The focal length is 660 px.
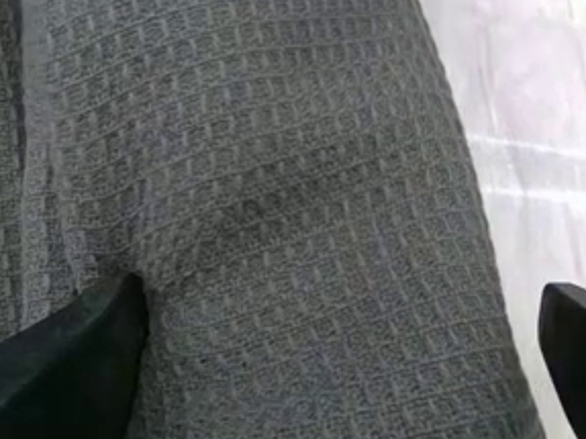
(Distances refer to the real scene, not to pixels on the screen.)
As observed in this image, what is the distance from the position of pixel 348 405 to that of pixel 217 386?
0.02m

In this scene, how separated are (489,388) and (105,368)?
0.06 m

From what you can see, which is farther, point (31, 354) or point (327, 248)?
point (327, 248)

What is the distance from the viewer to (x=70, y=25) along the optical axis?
0.369 feet

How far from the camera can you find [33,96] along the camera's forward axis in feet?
0.38

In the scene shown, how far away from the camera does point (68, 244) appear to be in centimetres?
11.0

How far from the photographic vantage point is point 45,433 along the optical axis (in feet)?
0.24

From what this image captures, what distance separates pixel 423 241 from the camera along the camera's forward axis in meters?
0.10

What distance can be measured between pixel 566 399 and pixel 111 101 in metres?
0.09

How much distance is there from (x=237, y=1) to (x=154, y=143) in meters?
0.03

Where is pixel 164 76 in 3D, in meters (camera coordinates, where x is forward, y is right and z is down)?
(0.109, -0.021, -0.024)

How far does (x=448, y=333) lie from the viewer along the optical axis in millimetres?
101

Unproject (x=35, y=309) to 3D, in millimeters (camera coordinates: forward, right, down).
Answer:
(115, -45, 16)

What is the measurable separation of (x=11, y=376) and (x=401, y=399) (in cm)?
5.4

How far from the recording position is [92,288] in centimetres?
10.0

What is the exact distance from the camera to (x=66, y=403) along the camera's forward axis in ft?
0.26

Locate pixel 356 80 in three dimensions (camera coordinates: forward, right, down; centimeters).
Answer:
(11.4, 1.1, -2.4)

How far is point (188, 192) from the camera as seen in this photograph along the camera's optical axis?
10.5 centimetres

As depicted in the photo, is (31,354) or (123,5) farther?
(123,5)

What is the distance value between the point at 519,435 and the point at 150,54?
0.08 metres

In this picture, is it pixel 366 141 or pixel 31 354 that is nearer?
pixel 31 354
